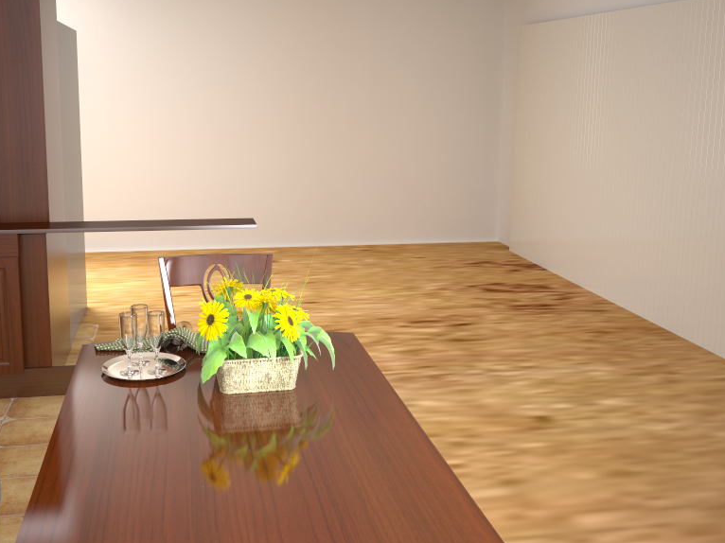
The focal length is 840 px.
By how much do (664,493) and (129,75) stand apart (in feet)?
17.8

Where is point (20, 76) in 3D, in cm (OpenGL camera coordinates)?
(-154, 88, -365)

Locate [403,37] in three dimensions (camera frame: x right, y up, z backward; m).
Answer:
(0.37, 2.08, -7.34)

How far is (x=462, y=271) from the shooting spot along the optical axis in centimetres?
666

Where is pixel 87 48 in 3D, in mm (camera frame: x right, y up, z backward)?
(-2286, 1852, -6780)

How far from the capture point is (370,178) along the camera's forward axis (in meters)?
7.56

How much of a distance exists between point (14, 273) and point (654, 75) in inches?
152

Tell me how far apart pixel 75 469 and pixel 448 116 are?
21.2ft

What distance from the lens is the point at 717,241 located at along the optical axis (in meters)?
4.66

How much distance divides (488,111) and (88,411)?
21.0 ft

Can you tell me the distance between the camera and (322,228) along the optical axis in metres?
7.56

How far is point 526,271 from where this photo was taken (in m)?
6.67

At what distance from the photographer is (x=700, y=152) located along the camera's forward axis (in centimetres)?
476

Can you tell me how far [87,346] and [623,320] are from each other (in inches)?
156

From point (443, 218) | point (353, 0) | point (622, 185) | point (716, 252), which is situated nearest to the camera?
point (716, 252)

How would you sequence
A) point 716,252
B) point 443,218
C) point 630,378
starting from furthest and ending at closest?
point 443,218 → point 716,252 → point 630,378

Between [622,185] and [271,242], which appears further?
[271,242]

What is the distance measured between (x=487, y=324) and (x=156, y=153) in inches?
135

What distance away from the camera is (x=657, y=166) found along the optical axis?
5.18m

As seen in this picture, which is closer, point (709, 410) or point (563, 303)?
point (709, 410)

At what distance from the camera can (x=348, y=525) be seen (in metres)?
1.35

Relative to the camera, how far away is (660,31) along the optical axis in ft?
16.7
